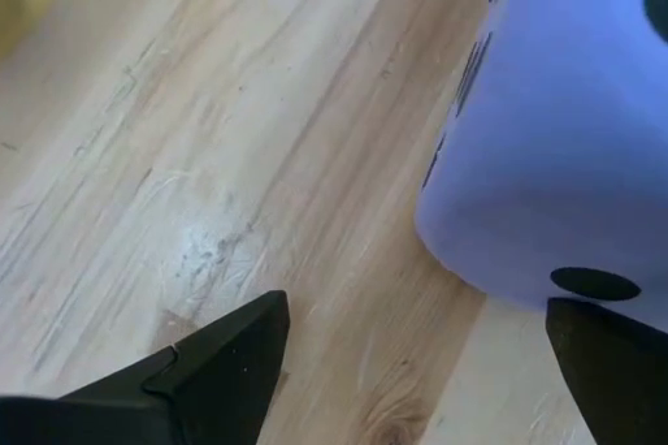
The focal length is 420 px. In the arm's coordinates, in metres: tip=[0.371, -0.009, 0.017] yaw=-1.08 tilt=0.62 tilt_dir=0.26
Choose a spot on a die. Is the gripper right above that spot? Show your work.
Die: at (619, 156)
Going straight down, the gripper lands at: (407, 318)
Error right in the picture ≈ 0.012 m
Error up in the picture ≈ 0.016 m
Picture right, in the arm's axes = (cos(yaw), sin(yaw)) = (cos(-1.08), sin(-1.08)) = (0.471, -0.882)
Picture up, in the arm's axes = (-sin(yaw), cos(yaw)) = (0.882, 0.471)
Move = error right × picture right + error up × picture up = 0.012 × (0.471, -0.882) + 0.016 × (0.882, 0.471) = (0.020, -0.003) m
New position = tip + move = (0.371, -0.009) + (0.020, -0.003) = (0.391, -0.012) m
Distance to move = √(0.020² + (-0.003)²) = 0.02022 m
Lined up (within 0.02 m)? 0.02022 ≥ 0.02, so no
